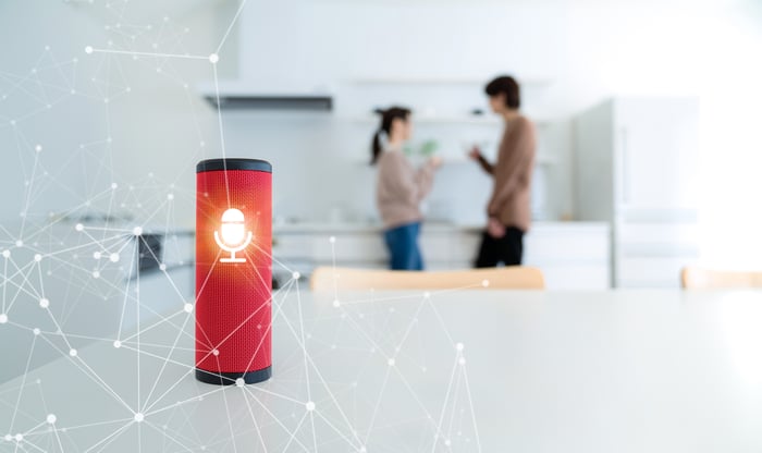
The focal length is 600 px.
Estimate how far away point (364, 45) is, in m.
4.437
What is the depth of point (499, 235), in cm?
340.5
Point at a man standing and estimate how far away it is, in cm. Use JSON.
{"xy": [507, 179], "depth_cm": 328.3}
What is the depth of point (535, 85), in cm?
448.6
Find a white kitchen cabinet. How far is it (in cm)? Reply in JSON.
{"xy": [453, 248], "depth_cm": 378.1}
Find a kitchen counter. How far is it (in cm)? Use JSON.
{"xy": [426, 228], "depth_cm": 376.0}
